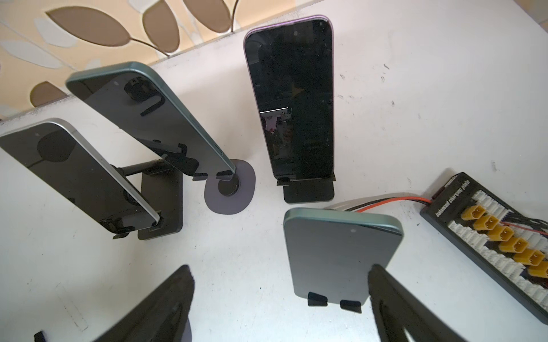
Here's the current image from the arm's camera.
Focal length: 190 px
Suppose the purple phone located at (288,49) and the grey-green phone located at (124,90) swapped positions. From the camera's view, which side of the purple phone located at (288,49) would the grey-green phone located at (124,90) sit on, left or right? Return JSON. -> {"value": "right"}
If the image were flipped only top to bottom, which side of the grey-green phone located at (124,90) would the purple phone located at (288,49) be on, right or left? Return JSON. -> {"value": "right"}
